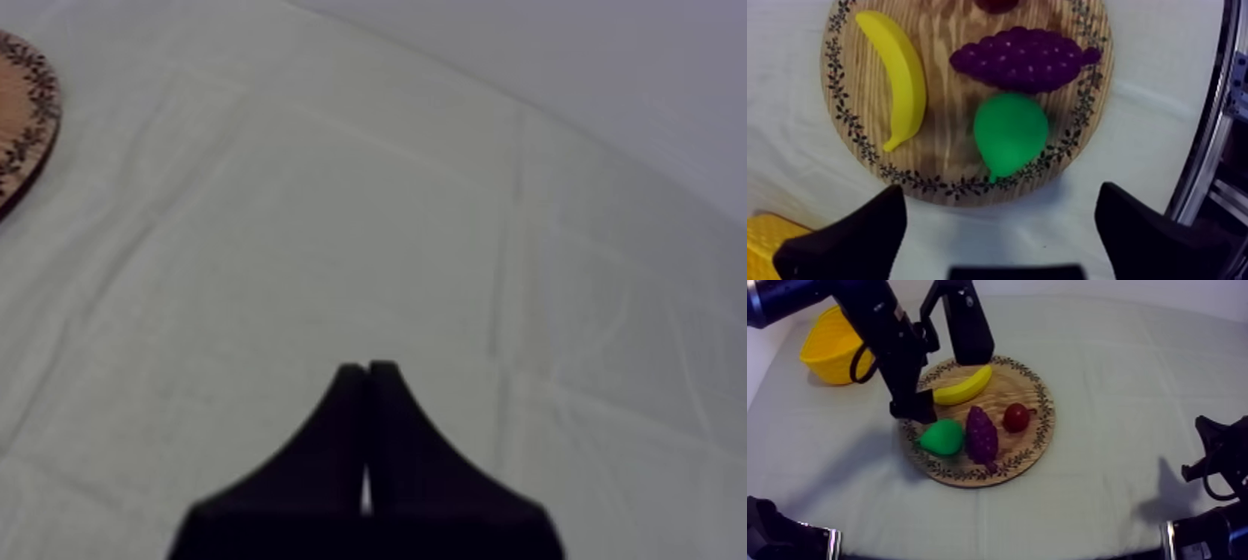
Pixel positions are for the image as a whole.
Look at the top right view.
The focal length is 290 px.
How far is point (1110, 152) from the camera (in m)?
0.31
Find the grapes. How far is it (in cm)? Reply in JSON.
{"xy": [1019, 58], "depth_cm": 23.7}
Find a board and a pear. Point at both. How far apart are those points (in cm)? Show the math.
Board: pixel (939, 111), depth ≈ 31.4 cm
Pear: pixel (1009, 132), depth ≈ 25.6 cm
Difference in the image plane ≈ 7.9 cm
Depth difference = 31.4 − 25.6 = 5.8 cm
Distance = √(difference in the image plane² + depth difference²) = √(7.9² + 5.8²) = 9.8 cm
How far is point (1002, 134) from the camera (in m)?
0.26
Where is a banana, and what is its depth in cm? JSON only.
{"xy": [900, 81], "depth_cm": 26.7}
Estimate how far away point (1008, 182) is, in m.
0.32
